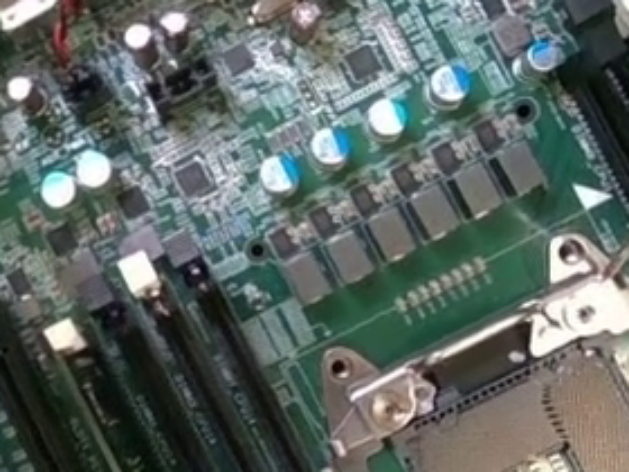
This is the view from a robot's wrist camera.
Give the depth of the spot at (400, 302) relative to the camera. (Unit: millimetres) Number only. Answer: 206
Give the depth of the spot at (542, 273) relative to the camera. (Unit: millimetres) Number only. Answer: 209
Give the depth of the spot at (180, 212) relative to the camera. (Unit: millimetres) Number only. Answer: 205
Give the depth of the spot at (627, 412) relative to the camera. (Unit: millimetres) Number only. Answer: 206
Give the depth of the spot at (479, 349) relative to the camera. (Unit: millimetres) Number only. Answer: 206
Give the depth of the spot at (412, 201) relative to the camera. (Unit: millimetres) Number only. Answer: 203
